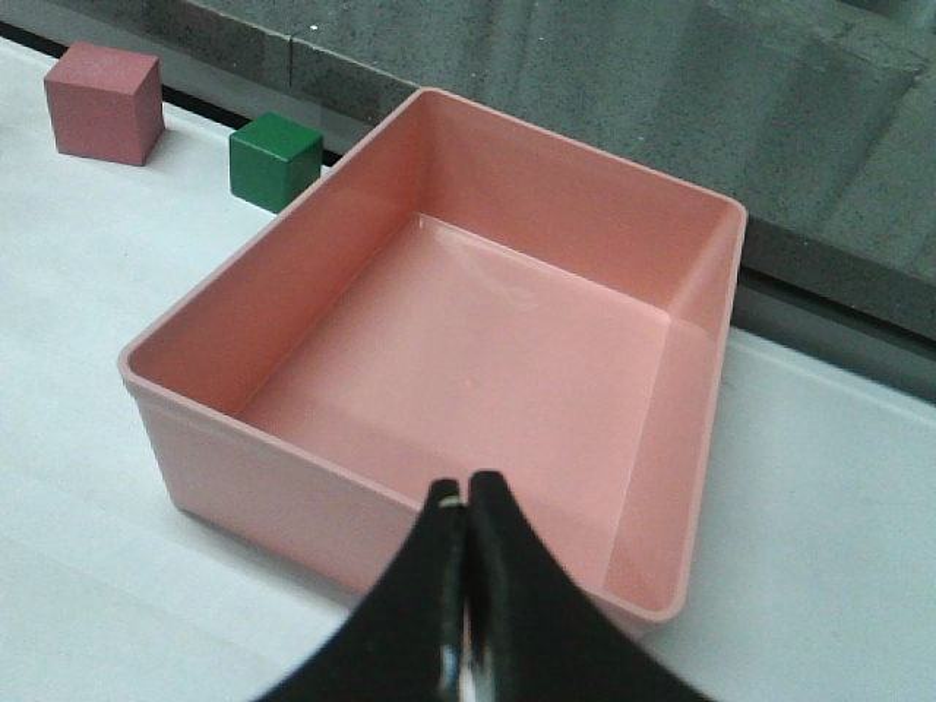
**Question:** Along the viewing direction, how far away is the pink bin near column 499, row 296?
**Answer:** About 0.520 m.

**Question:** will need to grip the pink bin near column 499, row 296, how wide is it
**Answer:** About 0.256 m.

